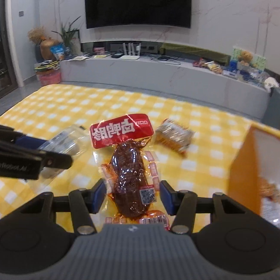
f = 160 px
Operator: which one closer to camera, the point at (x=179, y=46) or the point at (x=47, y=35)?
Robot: The point at (x=179, y=46)
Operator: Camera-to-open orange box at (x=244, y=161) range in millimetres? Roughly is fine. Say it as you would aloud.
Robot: Two hundred twenty-nine millimetres
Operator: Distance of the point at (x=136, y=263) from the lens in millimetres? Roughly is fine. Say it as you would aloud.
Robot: Forty millimetres
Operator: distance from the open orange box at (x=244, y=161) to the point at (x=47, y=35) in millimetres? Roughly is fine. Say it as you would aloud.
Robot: Two thousand seven hundred three millimetres
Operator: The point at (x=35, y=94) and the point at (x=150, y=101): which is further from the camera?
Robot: The point at (x=35, y=94)
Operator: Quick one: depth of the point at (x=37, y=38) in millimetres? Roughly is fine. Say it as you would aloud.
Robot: One thousand six hundred eighty-three millimetres
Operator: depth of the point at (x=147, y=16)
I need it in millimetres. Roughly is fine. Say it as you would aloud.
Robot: One thousand two hundred sixty-three millimetres
